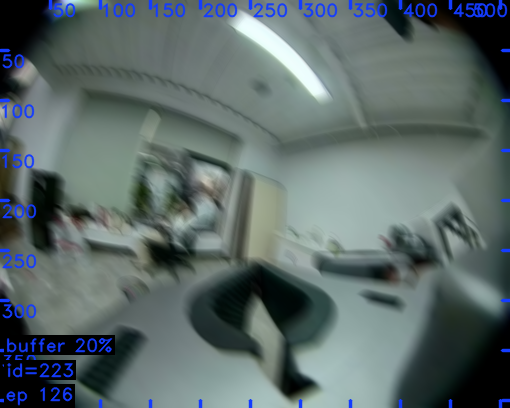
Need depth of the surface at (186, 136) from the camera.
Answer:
193 centimetres.
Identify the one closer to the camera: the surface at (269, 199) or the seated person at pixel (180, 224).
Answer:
The seated person at pixel (180, 224).
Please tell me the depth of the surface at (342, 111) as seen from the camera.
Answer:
139 centimetres.
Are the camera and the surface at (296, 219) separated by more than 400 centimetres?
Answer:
No.
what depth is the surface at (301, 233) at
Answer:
224 centimetres.
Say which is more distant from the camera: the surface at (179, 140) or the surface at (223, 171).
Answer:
The surface at (223, 171).
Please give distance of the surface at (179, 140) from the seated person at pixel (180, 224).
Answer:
160 centimetres.
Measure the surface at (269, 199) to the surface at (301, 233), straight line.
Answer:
97 centimetres.
